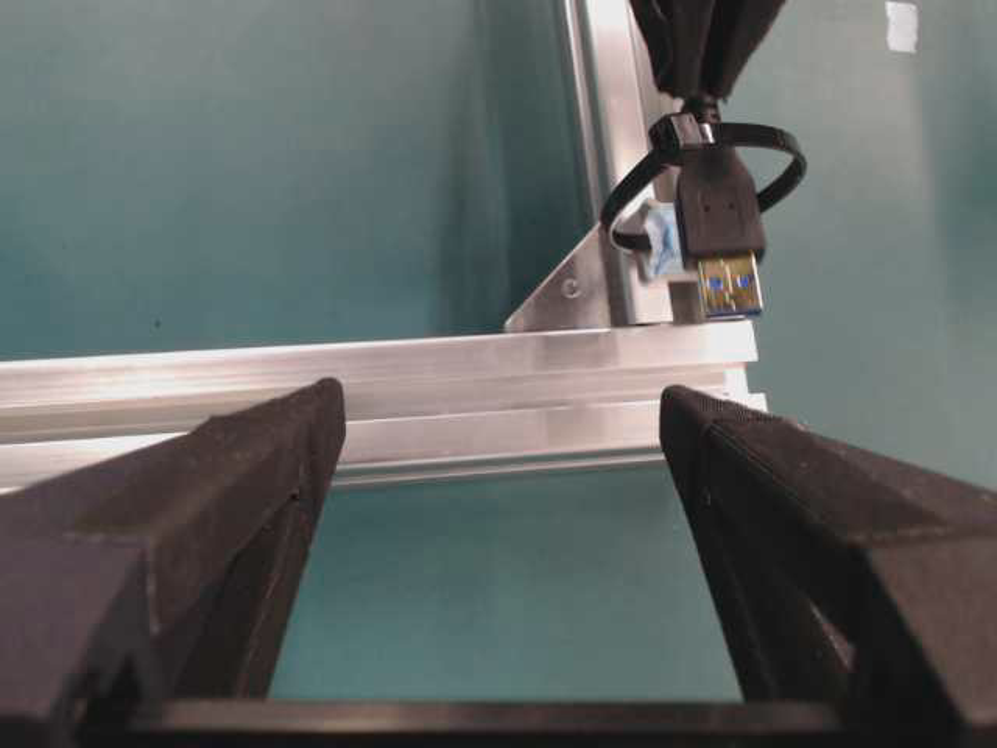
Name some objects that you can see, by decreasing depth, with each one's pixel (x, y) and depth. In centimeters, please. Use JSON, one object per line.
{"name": "silver aluminum rail", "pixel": [617, 95], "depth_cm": 25.3}
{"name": "silver aluminum rail", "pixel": [426, 409], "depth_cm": 22.7}
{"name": "black USB connector", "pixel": [722, 231], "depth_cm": 17.5}

